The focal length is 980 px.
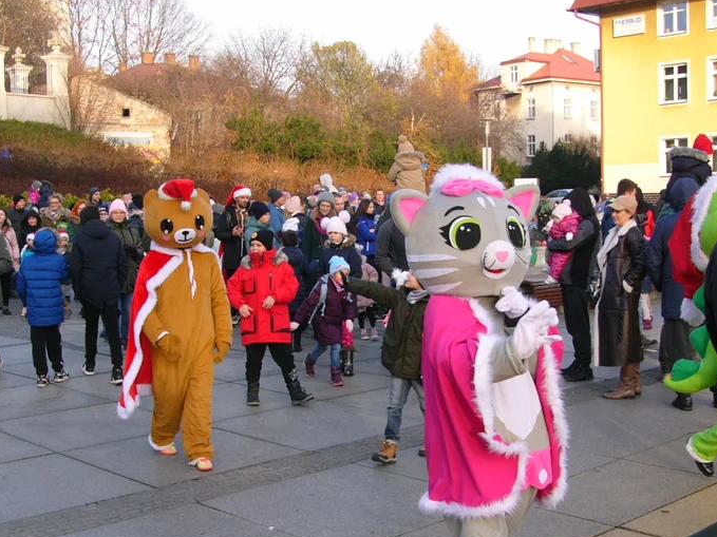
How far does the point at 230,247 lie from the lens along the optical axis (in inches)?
524

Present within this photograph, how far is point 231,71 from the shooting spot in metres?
50.2

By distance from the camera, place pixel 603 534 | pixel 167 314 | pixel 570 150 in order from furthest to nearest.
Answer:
pixel 570 150, pixel 167 314, pixel 603 534

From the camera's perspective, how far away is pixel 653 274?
970 cm

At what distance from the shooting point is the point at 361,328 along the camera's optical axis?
44.8ft

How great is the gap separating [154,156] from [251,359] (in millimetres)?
24487

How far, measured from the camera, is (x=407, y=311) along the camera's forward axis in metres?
6.57

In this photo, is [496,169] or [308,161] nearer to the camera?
[308,161]

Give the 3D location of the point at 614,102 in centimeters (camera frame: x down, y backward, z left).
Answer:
(-722, -4359, -1114)

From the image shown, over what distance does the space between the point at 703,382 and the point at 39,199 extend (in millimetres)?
14365

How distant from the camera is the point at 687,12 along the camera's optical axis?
41.3 meters

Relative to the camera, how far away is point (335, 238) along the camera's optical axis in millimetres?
10707

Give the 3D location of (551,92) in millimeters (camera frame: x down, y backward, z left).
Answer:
(-14332, -81141, -15704)

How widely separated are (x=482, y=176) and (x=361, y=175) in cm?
2932

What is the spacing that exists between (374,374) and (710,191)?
4897 mm

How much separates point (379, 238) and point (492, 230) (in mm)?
6130

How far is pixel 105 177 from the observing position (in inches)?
1034

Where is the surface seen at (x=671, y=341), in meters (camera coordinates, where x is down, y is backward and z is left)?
(0.68, -9.28, -2.92)

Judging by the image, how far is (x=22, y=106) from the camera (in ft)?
114

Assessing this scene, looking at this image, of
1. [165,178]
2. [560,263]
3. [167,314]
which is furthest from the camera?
[165,178]

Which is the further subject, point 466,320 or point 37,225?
point 37,225

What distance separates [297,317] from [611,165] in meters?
35.8

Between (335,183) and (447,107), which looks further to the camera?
(447,107)
